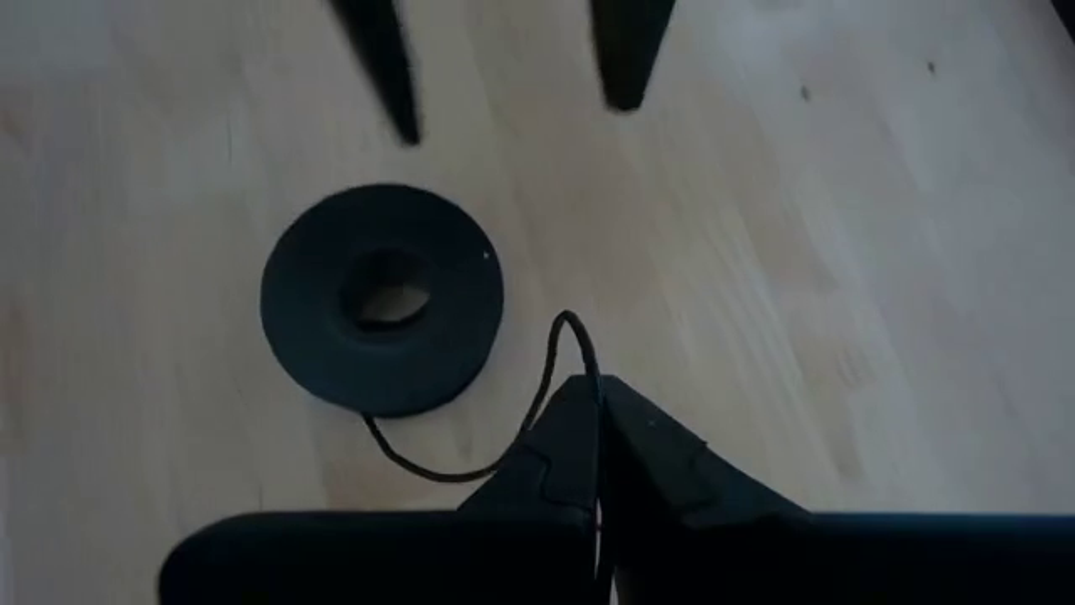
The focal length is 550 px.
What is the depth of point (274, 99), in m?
0.20
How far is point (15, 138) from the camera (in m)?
0.18
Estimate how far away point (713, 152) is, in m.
0.22
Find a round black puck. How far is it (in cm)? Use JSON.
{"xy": [382, 249], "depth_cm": 17.9}
